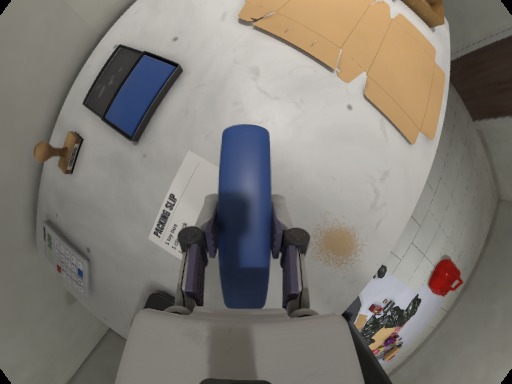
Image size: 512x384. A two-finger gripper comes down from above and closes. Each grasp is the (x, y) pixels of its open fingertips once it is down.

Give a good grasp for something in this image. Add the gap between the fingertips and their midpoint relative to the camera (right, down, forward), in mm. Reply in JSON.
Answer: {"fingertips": [[46, 171], [59, 132]], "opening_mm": 65, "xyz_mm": [-286, -56, 146]}

